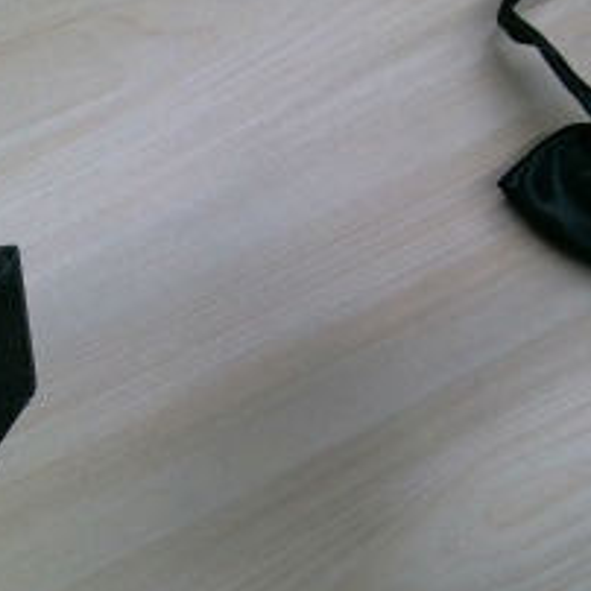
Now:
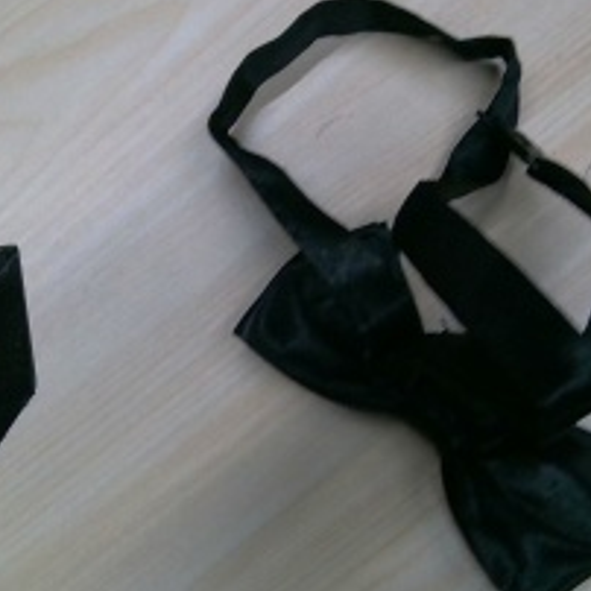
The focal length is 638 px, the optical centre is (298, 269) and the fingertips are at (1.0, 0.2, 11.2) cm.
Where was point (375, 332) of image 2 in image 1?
out of view
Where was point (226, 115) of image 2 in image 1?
out of view
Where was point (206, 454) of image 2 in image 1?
[447, 290]
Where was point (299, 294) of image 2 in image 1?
[562, 161]
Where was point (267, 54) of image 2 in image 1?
out of view
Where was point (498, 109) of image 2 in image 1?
out of view
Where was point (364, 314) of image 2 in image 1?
out of view
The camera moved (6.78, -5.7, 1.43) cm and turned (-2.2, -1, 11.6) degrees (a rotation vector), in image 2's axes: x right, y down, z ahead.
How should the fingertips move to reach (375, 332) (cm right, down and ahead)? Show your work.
Match in image 1: out of view, so can't triangulate
Estimated depth ≈ 14.2 cm
Right of the camera = (x − centre x) × depth ÷ focal length = (375 − 298) × 14.2 ÷ 638 = 1.7 cm
Down from the camera = (y − centre y) × depth ÷ focal length = (332 − 269) × 14.2 ÷ 638 = 1.4 cm
Offset = (right, down, depth) − fingertips = (1.7, 1.4, 14.2) − (1.0, 0.2, 11.2) = (0.7, 1.2, 3.0) cm
Between the fingers? no
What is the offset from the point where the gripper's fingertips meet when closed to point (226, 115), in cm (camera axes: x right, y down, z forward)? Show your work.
Match in image 1: out of view, so can't triangulate
Estimated depth ≈ 17.1 cm
Right of the camera = (x − centre x) × depth ÷ focal length = (226 − 298) × 17.1 ÷ 638 = -1.9 cm
Down from the camera = (y − centre y) × depth ÷ focal length = (115 − 269) × 17.1 ÷ 638 = -4.1 cm
Offset = (right, down, depth) − fingertips = (-1.9, -4.1, 17.1) − (1.0, 0.2, 11.2) = (-2.9, -4.3, 5.9) cm
Between the fingers? no
